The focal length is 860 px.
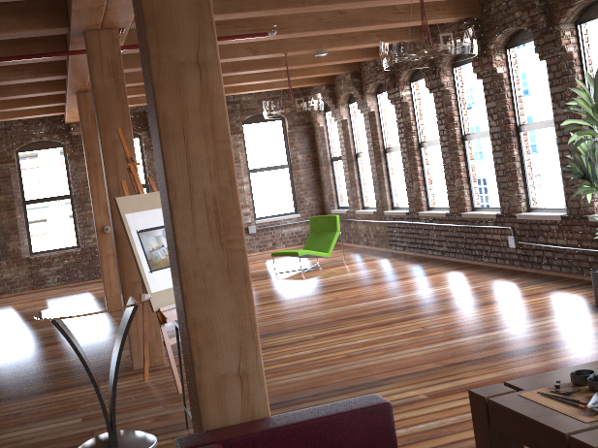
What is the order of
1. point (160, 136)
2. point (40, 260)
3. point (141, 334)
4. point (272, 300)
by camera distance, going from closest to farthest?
1. point (160, 136)
2. point (141, 334)
3. point (272, 300)
4. point (40, 260)

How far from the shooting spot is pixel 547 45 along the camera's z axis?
9.03 metres

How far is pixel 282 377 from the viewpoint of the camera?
6.74m

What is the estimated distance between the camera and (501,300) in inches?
341

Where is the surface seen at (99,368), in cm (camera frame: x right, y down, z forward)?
(-187, 135, 813)

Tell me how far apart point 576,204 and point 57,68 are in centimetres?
625

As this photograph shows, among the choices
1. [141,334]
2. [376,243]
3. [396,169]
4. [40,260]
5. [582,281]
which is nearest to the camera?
[141,334]

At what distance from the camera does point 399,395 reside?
5.78m

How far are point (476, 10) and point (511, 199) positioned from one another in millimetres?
2331

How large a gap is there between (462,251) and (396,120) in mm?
2611

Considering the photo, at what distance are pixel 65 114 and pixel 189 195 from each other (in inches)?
481

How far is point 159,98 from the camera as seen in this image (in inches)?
136

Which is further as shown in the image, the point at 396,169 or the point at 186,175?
the point at 396,169

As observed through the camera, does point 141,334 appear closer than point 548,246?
Yes

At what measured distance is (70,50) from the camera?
8.38 meters

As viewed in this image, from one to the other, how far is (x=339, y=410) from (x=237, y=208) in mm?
911

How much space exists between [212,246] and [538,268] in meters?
7.25

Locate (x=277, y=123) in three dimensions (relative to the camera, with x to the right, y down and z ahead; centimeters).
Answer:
(-44, -209, 1781)

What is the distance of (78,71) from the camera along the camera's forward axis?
9959mm

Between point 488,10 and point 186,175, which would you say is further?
point 488,10

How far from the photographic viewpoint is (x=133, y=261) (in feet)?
25.5

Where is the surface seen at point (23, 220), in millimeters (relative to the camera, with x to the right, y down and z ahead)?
(-5236, -71, 16404)

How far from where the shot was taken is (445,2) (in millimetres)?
10138
